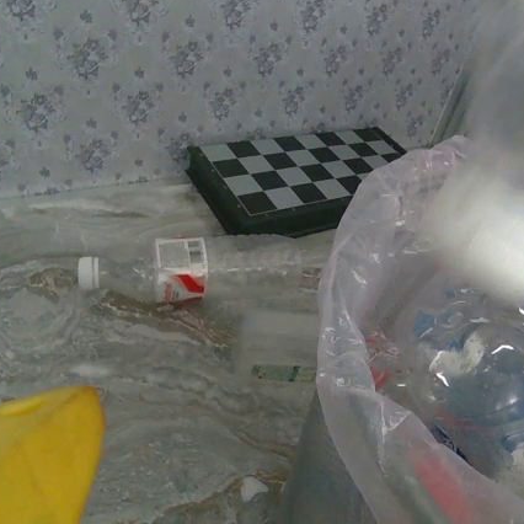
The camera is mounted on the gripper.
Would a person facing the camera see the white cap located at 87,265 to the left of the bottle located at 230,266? no
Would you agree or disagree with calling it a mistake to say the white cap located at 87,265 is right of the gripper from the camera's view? agree
